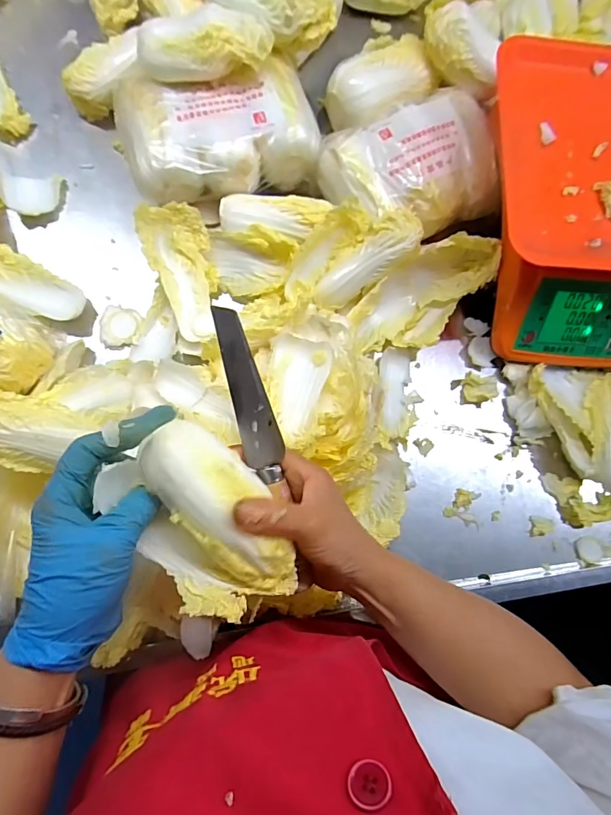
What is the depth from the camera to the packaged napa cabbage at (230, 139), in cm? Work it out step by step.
Opposite edges: (122, 146), (316, 120)
Actual size across the line of sight ~ 20.1 cm
Size in pixels = sqrt((316 - 122)**2 + (146 - 120)**2) = 196 px
Focal length ~ 450 px
Depth = focal length * actual size / size in pixels = 450 * 20.1 / 196 = 46.1 cm
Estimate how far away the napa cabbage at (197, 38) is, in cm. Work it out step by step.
Opposite edges: (138, 62), (267, 26)
Actual size across the line of sight ~ 12.6 cm
Size in pixels = sqrt((267 - 138)**2 + (62 - 26)**2) = 134 px
Depth = focal length * actual size / size in pixels = 450 * 12.6 / 134 = 42.3 cm
